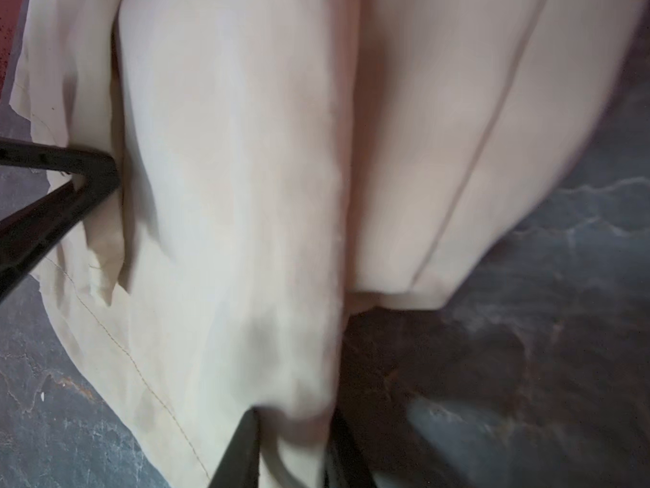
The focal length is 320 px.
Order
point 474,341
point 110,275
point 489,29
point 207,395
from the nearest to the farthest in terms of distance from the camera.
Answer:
1. point 489,29
2. point 474,341
3. point 207,395
4. point 110,275

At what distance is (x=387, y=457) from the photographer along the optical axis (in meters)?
0.102

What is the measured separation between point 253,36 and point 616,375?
11.1 cm

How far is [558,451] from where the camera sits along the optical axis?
8.4 centimetres

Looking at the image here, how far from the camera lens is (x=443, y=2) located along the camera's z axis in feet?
0.239

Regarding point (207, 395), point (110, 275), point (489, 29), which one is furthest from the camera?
point (110, 275)

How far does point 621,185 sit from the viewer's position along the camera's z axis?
85 millimetres

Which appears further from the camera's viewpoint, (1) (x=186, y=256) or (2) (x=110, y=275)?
(2) (x=110, y=275)

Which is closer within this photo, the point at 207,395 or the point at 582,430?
the point at 582,430

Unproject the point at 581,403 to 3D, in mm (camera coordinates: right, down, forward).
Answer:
(59, 35, 83)

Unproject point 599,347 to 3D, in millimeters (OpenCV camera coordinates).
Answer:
(63, 23, 83)

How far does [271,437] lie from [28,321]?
0.973 feet

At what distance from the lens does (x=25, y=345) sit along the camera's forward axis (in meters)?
0.251

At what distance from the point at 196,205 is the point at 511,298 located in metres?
0.099

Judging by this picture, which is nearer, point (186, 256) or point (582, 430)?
point (582, 430)

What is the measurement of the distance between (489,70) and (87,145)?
0.161 metres

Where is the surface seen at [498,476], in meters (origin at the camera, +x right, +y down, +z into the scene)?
(0.044, 0.056, 0.089)

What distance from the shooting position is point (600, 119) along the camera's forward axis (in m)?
0.086

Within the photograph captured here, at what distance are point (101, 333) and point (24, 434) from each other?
151 mm

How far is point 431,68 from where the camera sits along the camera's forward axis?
0.248 feet

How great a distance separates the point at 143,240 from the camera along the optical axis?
149 mm

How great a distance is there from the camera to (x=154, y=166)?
12.7 centimetres

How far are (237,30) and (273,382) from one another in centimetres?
8.7
